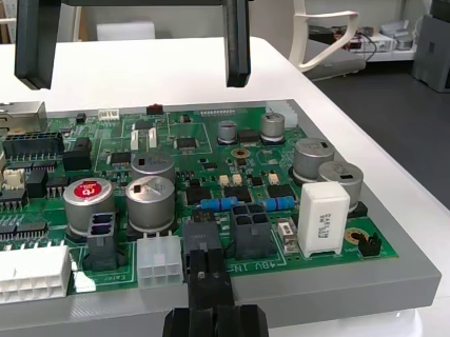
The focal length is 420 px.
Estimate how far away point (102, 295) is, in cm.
13.0
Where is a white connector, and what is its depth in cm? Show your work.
Position in the image: (49, 273)
Opposite edges: (20, 250), (26, 300)
Span in the image = √((26 - 20)² + (300 - 250)²) = 50 px
Real span ≈ 1.6 cm
Depth = focal length · real span / span in the image = 420 · 1.6 / 50 = 13.4 cm
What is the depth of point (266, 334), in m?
0.098
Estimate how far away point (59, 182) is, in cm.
18.1
